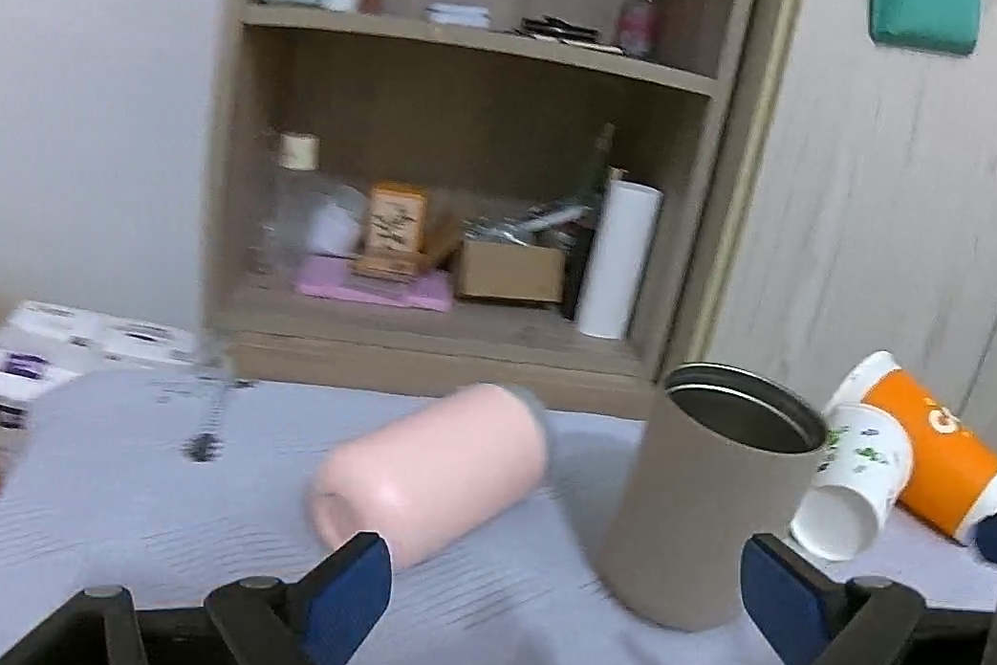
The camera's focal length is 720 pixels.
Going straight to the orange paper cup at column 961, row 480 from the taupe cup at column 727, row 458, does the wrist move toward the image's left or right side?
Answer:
right
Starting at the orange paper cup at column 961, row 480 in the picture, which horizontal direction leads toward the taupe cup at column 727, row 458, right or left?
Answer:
left
